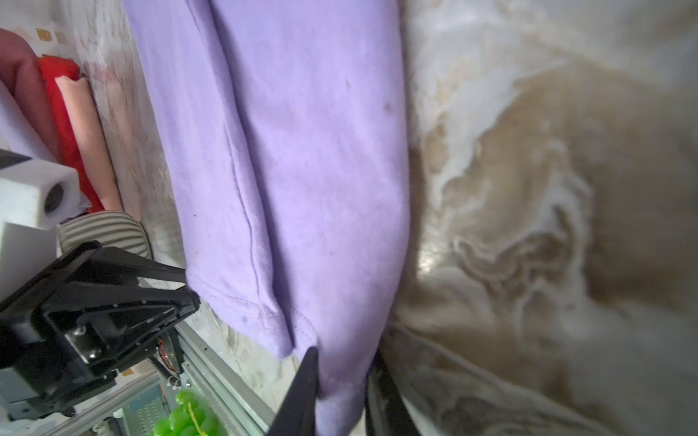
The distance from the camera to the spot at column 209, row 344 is 24.7 centimeters.
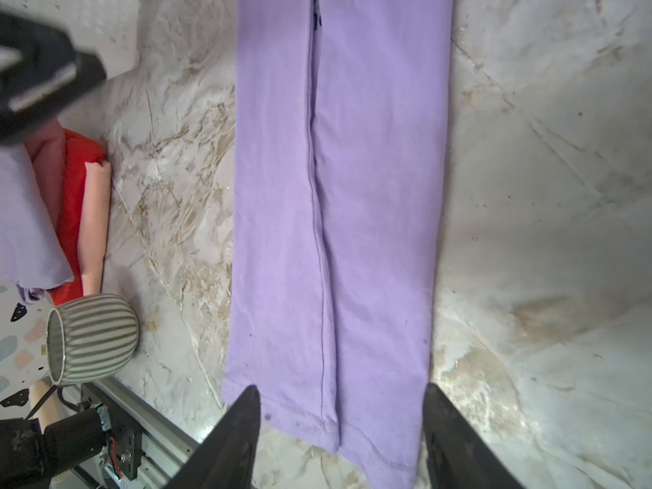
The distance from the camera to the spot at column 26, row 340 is 58.9 centimeters.
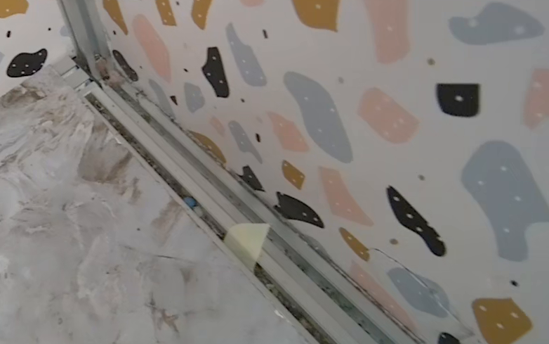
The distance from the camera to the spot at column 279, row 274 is 34.9 centimeters.
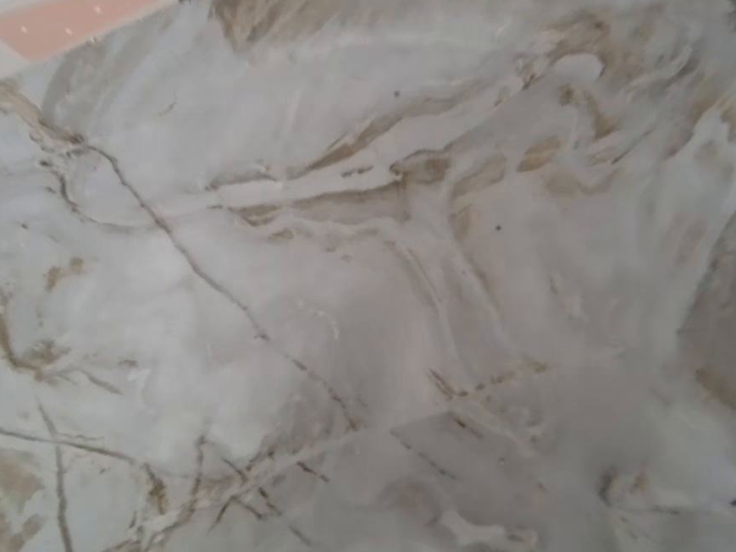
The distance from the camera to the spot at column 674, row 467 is 11.8 centimeters.
